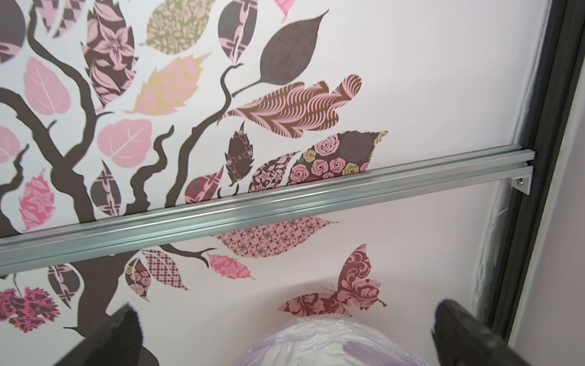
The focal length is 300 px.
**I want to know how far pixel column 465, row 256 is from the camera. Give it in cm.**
54.3 cm

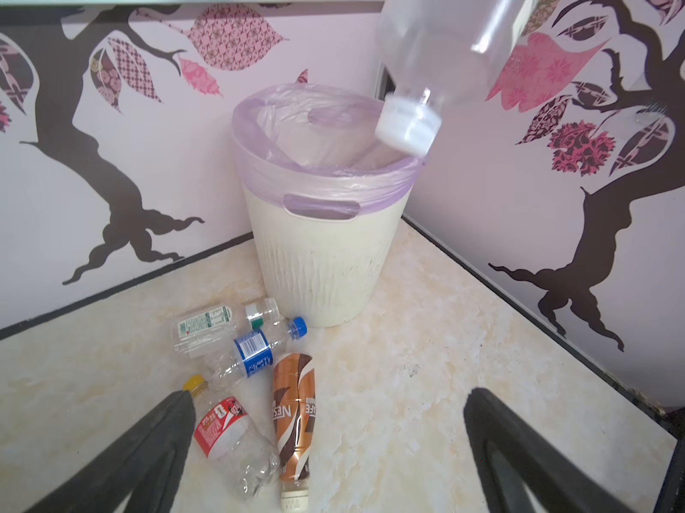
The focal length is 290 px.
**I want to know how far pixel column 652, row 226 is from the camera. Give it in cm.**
44.9 cm

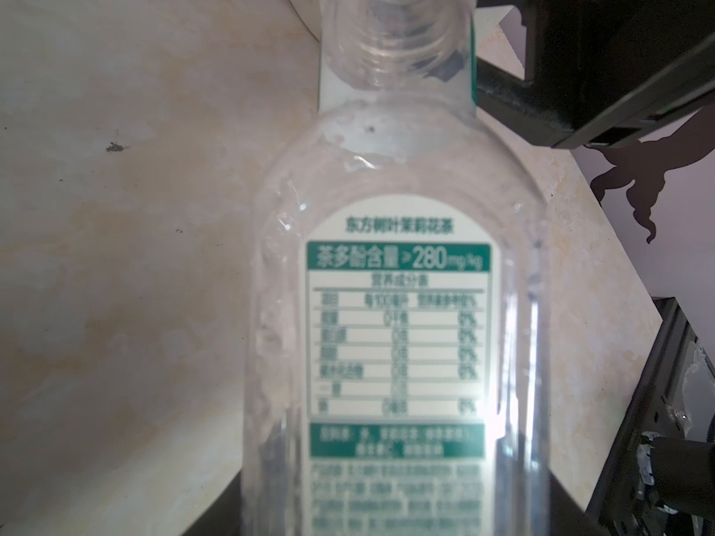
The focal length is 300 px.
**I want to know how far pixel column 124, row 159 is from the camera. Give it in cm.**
19.6 cm

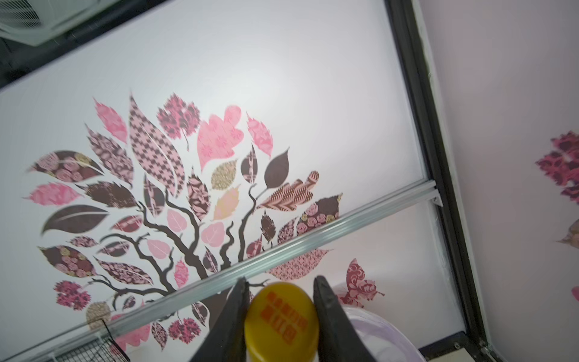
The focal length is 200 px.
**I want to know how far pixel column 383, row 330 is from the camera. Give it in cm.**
37.5 cm

